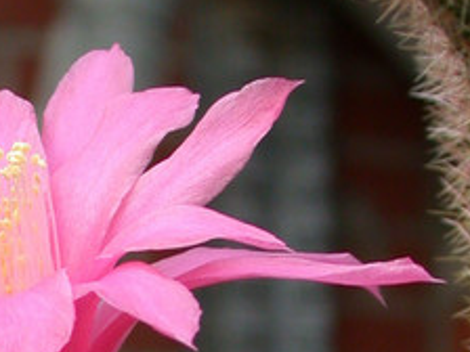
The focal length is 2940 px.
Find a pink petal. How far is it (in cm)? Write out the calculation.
Pixel: (290, 269)
Endpoints: (160, 265), (435, 277)
Size in pixels = √((435 − 160)² + (277 − 265)²) = 275 px
Real size ≈ 2.8 cm
Depth = focal length × real size / size in pixels = 2940 × 2.8 / 275 = 29.9 cm
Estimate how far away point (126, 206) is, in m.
0.310
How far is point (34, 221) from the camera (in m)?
0.306
